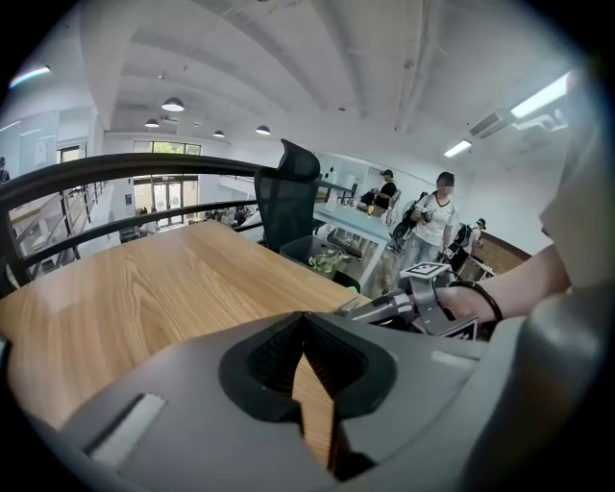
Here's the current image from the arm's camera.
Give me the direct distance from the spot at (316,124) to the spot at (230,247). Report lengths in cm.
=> 652.6
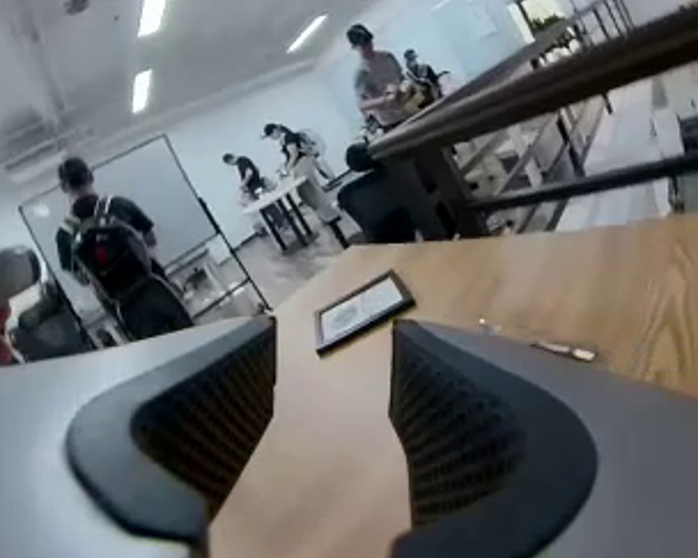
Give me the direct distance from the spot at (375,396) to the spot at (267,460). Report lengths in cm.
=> 18.7
